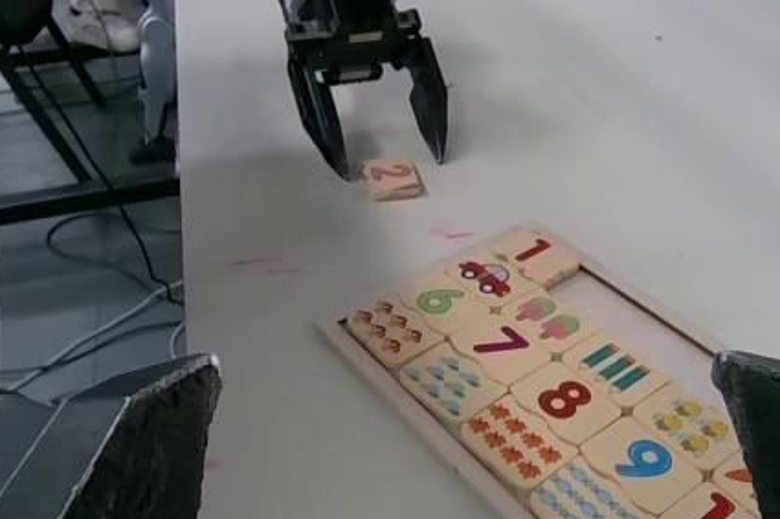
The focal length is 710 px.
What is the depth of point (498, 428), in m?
0.26
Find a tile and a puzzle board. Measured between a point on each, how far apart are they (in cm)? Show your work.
Tile: at (626, 453), depth ≈ 24.6 cm
Puzzle board: at (566, 395), depth ≈ 26.7 cm
Difference across the image ≈ 2.5 cm
Depth difference = 26.7 - 24.6 = 2.1 cm
Distance = √(difference across the image² + depth difference²) = √(2.5² + 2.1²) = 3.3 cm
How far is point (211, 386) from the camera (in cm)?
10.0
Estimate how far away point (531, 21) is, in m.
0.58
